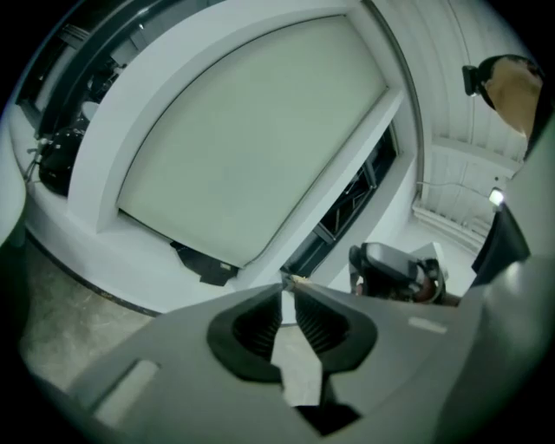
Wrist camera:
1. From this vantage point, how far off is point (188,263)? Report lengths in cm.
53.6 centimetres
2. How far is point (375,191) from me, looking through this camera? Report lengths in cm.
122.1 centimetres
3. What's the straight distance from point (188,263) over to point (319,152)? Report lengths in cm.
87.1 centimetres
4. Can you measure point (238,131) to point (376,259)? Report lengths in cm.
58.6 centimetres
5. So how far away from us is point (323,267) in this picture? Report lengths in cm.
123.0 centimetres
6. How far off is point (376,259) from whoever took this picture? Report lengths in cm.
11.2 centimetres
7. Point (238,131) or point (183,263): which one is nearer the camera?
point (238,131)
